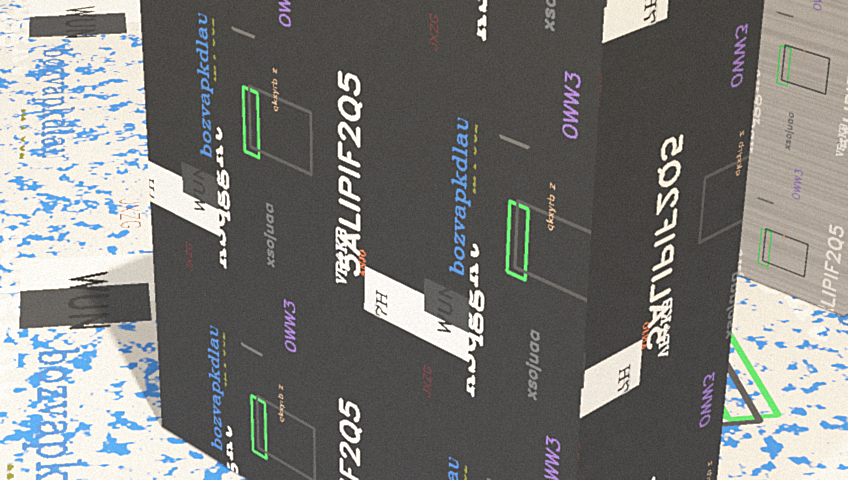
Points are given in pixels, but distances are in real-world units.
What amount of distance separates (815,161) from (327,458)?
222 millimetres

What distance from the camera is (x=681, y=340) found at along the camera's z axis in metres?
0.520

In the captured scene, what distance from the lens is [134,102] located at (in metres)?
0.875

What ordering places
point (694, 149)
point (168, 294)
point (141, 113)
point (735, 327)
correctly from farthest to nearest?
point (141, 113) > point (735, 327) > point (168, 294) > point (694, 149)

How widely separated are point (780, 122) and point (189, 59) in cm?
23.6

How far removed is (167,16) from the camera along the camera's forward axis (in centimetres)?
56.6

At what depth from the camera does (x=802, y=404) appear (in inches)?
25.94

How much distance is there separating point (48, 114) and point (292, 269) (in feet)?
1.083

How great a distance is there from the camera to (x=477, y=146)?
492 millimetres

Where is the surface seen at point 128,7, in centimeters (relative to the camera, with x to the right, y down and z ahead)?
(-14.5, -11.4, 97.9)

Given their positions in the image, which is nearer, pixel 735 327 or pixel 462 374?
pixel 462 374

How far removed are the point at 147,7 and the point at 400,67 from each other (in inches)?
4.07

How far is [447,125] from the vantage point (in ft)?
1.631

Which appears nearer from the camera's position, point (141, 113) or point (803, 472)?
point (803, 472)

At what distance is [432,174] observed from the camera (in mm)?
507

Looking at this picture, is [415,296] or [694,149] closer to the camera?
[694,149]

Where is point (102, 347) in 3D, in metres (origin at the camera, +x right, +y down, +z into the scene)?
(-0.110, 0.037, 0.685)

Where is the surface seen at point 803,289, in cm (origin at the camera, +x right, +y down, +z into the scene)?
(13.7, 1.8, 72.0)

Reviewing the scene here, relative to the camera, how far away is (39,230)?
76.3cm

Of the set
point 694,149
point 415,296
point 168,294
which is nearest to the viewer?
point 694,149

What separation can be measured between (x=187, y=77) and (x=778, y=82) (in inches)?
9.08

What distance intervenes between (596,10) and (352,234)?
11.7 centimetres

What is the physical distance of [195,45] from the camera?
56.1 centimetres
